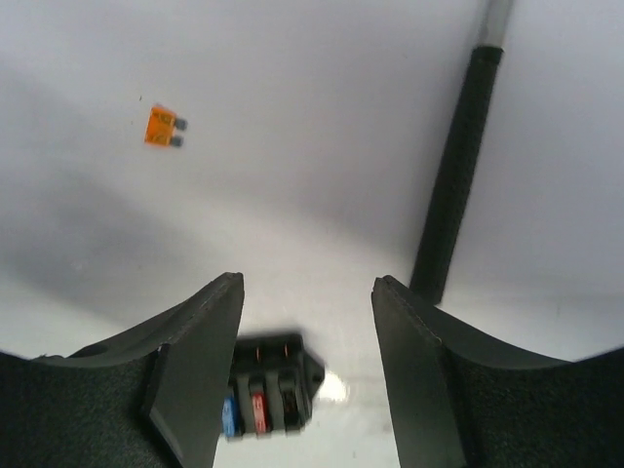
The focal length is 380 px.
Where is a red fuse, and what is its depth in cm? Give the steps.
Pixel: (258, 400)
Opposite edges: (257, 392), (263, 432)
Span in the image = √((263 − 257)² + (432 − 392)²) = 40 px
Actual span ≈ 2.1 cm
Depth = focal length × actual span / span in the image = 380 × 2.1 / 40 = 19.9 cm
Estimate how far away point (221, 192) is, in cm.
20.7
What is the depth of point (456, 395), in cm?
6.7
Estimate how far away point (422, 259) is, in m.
0.20
